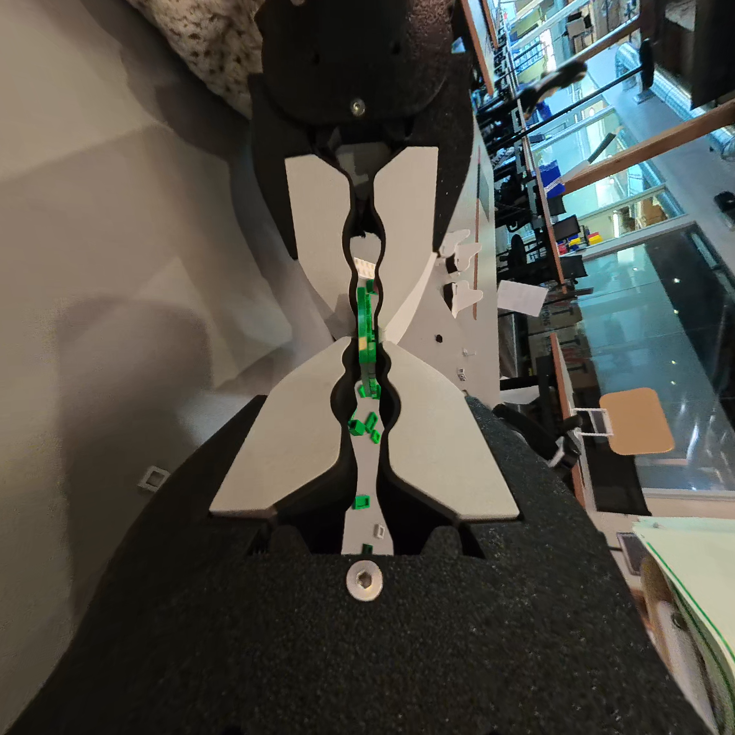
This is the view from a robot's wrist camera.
The depth of pixel (679, 105) is 14 feet.
With pixel (647, 488) set to zero depth, pixel (521, 188) sits at 2 feet.
The direct distance between pixel (679, 105) and pixel (574, 326) works out to 10 feet.
